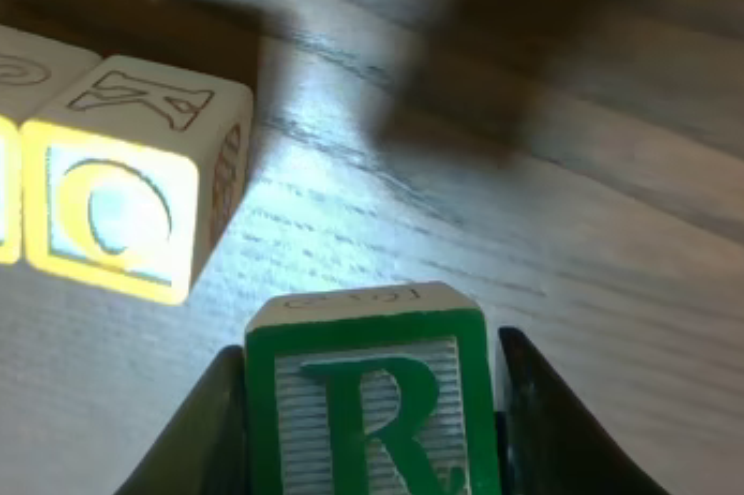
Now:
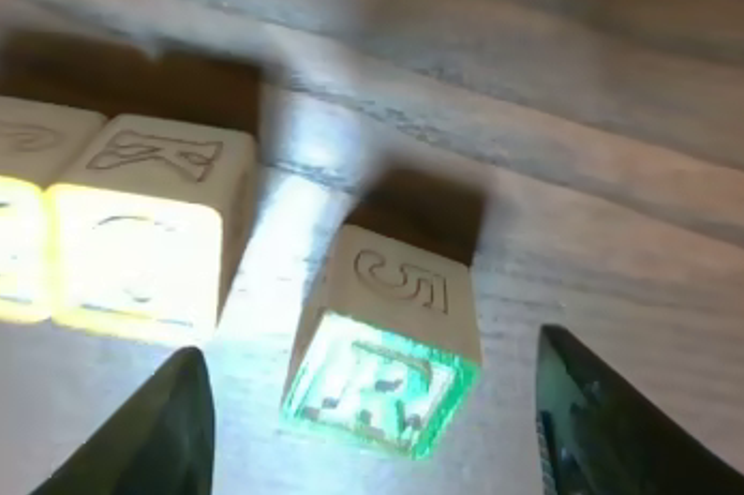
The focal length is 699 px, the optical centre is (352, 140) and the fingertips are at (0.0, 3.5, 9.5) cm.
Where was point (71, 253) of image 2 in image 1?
[45, 195]
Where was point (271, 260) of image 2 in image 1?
[258, 221]
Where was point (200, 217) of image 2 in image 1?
[177, 168]
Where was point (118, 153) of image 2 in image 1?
[101, 94]
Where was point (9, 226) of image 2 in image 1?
out of view
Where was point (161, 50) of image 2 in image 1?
out of view
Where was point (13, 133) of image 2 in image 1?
out of view
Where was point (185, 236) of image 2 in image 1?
[161, 187]
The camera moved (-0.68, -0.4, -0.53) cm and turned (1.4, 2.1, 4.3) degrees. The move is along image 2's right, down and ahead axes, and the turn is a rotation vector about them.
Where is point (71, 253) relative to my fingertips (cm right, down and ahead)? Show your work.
Match in image 1: (45, 195)
Lens distortion: small
With the camera's turn undone = (45, 195) rotated by (-1.4, -2.1, -4.3) degrees = (19, 238)
Disparity in x = 19 − 71 = -52 px
Pixels from centre = 19 − 352 = -333 px
Depth = (focal length × move right − pixels from centre × move ahead) / disparity = (699 × (-0.68) − (-333) × (-0.53)) / (-52) = (-475.32 − 176.49) / (-52) = -651.81 / (-52) = 12.5 cm
Right of the camera = (x − centre x) × depth / focal length = (71 − 352) × 12.5 / 699 = -5.0 cm
Down from the camera = (y − centre y) × depth / focal length = (253 − 140) × 12.5 / 699 = 2.0 cm
From the fingertips = (right, down, depth) − fingertips = (-5.0, 2.0, 12.5) − (0.0, 3.5, 9.5) = (-5.0, -1.5, 3.0) cm
Between the fingers? no
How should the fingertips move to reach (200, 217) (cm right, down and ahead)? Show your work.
Match in image 1: (177, 168)
Lens distortion: small
With the camera's turn undone = (177, 168) rotated by (-1.4, -2.1, -4.3) degrees = (153, 200)
Disparity in x = 153 − 200 = -47 px
Pixels from centre = 153 − 352 = -199 px
Depth = (focal length × move right − pixels from centre × move ahead) / disparity = (699 × (-0.68) − (-199) × (-0.53)) / (-47) = (-475.32 − 105.47) / (-47) = -580.79 / (-47) = 12.4 cm
Right of the camera = (x − centre x) × depth / focal length = (200 − 352) × 12.4 / 699 = -2.7 cm
Down from the camera = (y − centre y) × depth / focal length = (217 − 140) × 12.4 / 699 = 1.4 cm
From the fingertips = (right, down, depth) − fingertips = (-2.7, 1.4, 12.4) − (0.0, 3.5, 9.5) = (-2.7, -2.1, 2.9) cm
Between the fingers? no
